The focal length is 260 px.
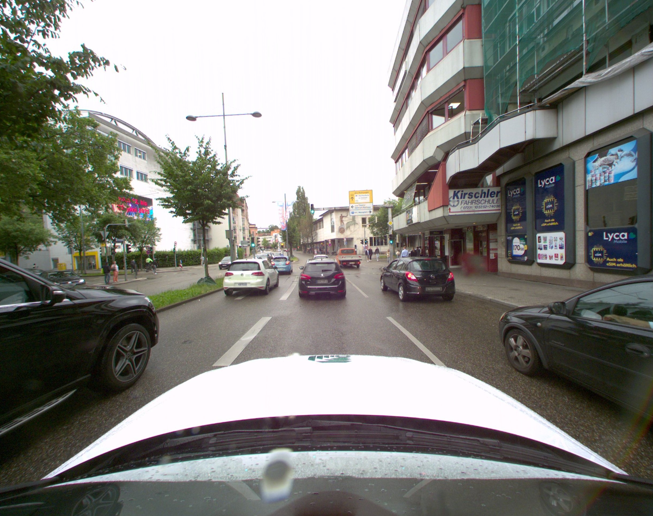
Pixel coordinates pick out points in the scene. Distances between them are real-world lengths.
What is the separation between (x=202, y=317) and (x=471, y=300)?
8.02 meters

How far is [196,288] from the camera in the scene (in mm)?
11780

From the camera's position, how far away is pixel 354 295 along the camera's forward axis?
9.93 meters

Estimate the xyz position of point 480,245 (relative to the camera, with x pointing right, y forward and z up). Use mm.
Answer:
(9842, 16681, 758)

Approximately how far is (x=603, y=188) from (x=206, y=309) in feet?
43.3

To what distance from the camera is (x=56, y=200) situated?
825 inches

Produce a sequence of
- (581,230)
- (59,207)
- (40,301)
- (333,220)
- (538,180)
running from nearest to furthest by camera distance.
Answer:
1. (40,301)
2. (581,230)
3. (538,180)
4. (59,207)
5. (333,220)

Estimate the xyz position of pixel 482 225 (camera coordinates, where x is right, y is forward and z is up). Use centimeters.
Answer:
(951, 1586, 197)

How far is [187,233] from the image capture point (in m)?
66.0

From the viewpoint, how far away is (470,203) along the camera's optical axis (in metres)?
13.0

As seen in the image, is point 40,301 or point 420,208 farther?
point 420,208

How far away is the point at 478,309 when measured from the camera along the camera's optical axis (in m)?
7.19

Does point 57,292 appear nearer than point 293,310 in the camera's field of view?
Yes

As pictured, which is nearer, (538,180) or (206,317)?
(206,317)

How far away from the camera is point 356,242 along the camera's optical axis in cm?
5604

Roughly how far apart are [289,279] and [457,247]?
41.2 feet

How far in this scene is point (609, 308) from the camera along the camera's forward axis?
2.87 m

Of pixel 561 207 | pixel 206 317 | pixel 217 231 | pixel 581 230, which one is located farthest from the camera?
pixel 217 231

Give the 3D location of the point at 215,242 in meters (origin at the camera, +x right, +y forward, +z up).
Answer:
(-31.68, 73.78, 4.40)

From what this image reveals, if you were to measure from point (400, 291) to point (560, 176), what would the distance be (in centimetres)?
715

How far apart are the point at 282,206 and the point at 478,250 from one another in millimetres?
34439

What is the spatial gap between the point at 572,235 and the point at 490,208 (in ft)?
14.2

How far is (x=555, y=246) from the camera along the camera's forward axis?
9.67 m
